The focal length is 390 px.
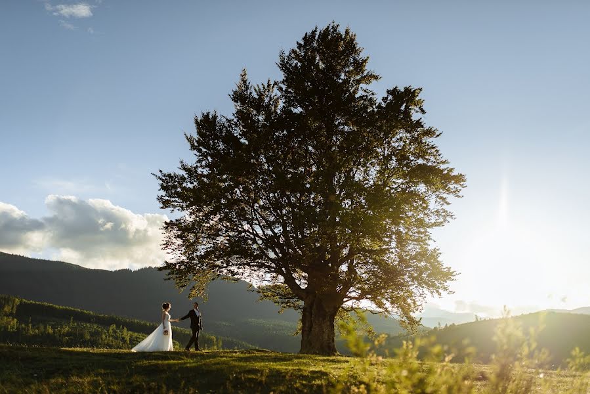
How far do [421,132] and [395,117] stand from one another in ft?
8.01

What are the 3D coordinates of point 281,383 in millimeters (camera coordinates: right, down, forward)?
(-435, 5899, 12461)

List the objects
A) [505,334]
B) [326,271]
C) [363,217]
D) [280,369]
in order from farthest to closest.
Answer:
[326,271]
[363,217]
[280,369]
[505,334]

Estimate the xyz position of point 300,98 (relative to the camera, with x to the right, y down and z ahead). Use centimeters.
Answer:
(34, -634, 2550)

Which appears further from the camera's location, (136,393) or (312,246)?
(312,246)

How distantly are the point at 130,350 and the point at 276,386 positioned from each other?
37.7ft

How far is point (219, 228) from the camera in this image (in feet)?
83.8

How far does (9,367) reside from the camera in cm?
1480

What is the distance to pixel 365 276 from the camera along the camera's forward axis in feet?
83.4

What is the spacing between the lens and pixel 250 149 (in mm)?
24031

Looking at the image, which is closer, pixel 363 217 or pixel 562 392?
pixel 562 392

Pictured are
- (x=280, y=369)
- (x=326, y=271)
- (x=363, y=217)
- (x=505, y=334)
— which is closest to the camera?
(x=505, y=334)

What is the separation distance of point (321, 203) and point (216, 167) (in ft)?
23.8

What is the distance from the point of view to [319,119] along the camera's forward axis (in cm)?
2459

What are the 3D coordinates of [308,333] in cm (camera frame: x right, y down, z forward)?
(91, 900, 2606)

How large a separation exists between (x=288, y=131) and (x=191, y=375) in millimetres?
15879

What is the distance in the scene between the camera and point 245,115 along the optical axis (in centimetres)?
2561

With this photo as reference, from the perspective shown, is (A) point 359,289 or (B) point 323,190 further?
(A) point 359,289

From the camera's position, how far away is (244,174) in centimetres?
2428

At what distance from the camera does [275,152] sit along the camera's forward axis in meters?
24.6

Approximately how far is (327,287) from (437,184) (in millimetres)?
8852

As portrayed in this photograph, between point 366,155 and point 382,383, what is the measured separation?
1415 cm

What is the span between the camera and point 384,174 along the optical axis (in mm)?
23328
